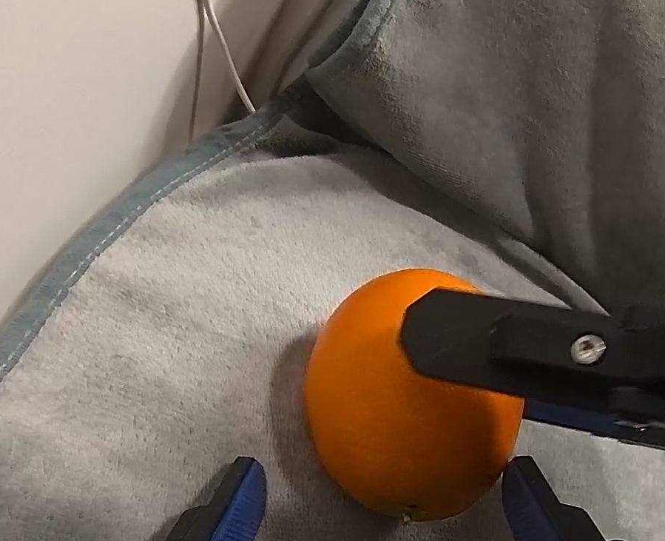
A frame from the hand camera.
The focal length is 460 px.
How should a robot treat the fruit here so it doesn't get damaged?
Grip it gently, without squeezing hard.
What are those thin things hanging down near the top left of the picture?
Thin, light-coloured cables or cords.
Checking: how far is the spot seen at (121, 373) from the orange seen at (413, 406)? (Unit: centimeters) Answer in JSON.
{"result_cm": 8.7}
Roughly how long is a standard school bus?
A full-size school bus is usually around 11 to 12 metres long.
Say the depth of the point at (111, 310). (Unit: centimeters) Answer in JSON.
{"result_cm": 13.7}
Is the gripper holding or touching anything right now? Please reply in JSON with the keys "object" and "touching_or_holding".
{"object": "orange", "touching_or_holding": true}
